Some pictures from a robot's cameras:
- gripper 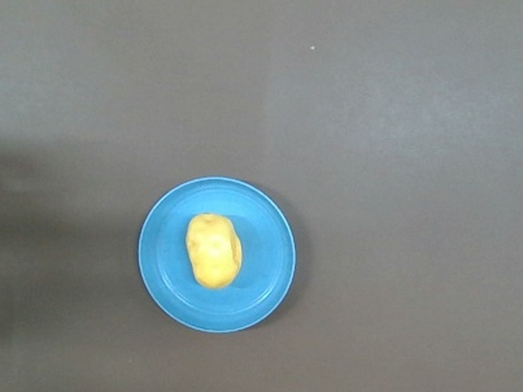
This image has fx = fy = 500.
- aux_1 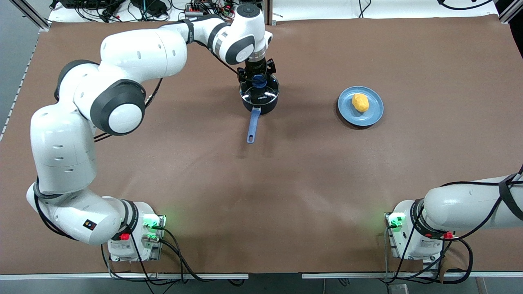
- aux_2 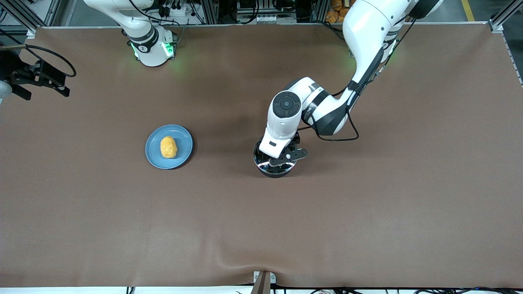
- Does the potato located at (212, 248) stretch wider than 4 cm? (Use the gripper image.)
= yes
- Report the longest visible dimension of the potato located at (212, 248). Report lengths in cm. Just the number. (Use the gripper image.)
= 9.3
